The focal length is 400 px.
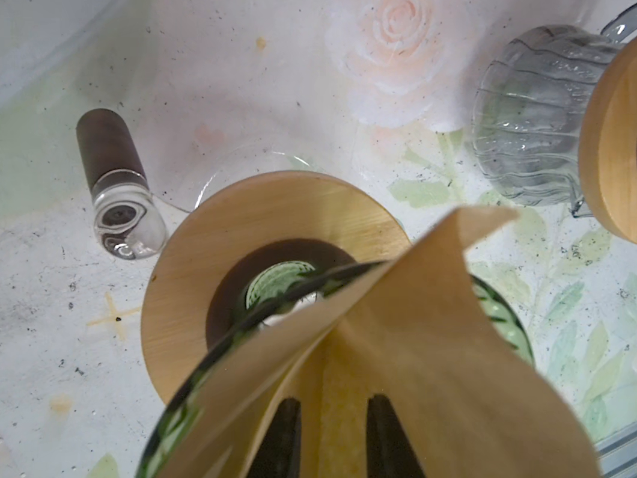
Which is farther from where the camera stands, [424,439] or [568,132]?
[568,132]

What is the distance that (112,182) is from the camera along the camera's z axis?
0.480 ft

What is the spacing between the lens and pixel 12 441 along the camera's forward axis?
27.5cm

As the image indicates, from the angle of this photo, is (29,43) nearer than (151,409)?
Yes

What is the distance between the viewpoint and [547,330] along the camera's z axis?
1.099 feet

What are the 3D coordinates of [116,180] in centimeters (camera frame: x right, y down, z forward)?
(-7.2, -2.0, 14.7)

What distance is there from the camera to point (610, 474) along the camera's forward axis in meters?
0.405

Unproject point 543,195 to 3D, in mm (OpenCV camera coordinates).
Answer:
(140, -26, 244)

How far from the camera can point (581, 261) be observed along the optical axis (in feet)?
1.053

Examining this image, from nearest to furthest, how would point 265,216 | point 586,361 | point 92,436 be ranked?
1. point 265,216
2. point 92,436
3. point 586,361

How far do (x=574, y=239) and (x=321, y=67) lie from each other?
23.5 cm

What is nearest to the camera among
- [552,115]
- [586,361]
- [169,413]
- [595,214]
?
[169,413]

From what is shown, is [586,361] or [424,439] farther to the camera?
[586,361]

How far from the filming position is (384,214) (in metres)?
0.142

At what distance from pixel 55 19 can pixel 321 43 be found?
0.141 m

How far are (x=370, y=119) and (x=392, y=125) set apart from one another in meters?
0.016

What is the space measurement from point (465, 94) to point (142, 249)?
219 millimetres

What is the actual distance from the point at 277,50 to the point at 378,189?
0.341ft

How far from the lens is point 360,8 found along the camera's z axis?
9.11 inches

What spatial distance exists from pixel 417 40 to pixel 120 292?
0.236m

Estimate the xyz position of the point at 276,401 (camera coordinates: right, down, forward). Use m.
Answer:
(-0.009, 0.031, 0.090)

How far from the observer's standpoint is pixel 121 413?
0.928ft

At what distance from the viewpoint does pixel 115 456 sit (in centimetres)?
29.2
